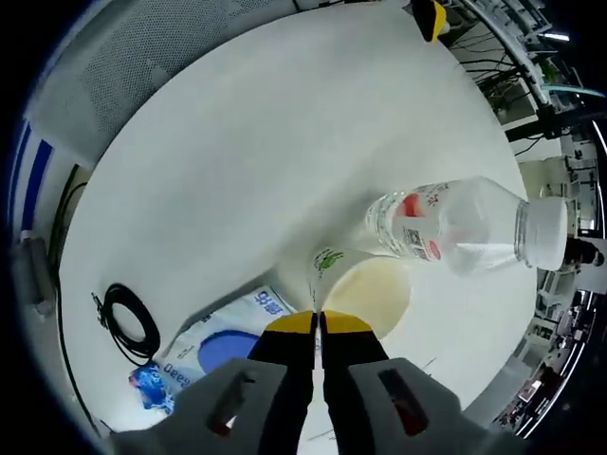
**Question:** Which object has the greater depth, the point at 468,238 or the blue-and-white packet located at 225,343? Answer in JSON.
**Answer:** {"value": "blue-and-white packet located at 225,343"}

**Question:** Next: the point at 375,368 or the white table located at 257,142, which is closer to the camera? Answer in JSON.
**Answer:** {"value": "point at 375,368"}

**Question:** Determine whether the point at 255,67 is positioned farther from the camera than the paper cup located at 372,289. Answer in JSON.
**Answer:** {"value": true}

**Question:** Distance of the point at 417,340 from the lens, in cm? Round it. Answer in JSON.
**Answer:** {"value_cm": 22}

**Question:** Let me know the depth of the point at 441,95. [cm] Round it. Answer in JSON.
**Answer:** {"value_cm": 22}

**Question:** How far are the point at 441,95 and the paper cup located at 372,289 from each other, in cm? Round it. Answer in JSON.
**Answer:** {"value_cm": 31}

